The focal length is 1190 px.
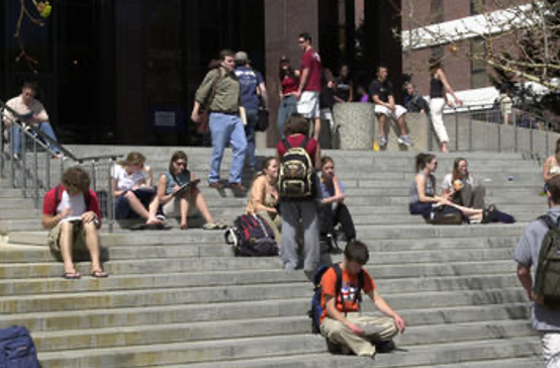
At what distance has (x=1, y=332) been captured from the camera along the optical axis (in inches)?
380

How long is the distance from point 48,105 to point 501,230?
15.4m

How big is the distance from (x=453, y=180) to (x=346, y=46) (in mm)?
17198

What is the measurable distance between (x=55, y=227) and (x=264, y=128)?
630 cm

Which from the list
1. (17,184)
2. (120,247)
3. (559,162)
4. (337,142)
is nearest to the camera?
(120,247)

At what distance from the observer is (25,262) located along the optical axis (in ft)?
39.9

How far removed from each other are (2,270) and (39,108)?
19.4 ft

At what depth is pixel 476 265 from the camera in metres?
14.5

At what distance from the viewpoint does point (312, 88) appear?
780 inches

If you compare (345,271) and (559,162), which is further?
(559,162)

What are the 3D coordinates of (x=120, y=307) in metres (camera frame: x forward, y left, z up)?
(11.56, 1.54, -1.20)

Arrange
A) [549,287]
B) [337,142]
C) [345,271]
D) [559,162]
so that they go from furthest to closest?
[337,142] → [559,162] → [345,271] → [549,287]

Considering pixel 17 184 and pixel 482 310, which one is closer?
pixel 482 310

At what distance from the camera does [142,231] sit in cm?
1425

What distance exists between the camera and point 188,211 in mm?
14860

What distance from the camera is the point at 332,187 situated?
46.9ft

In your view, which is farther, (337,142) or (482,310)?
(337,142)

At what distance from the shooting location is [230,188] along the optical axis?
55.0 ft

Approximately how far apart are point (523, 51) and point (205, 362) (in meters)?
4.24

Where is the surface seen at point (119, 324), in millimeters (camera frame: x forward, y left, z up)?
(11203, 1500, -1311)

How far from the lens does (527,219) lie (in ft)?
60.8

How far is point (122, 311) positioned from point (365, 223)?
5.84 metres

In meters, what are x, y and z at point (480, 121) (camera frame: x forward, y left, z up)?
(26.01, -4.38, 1.36)
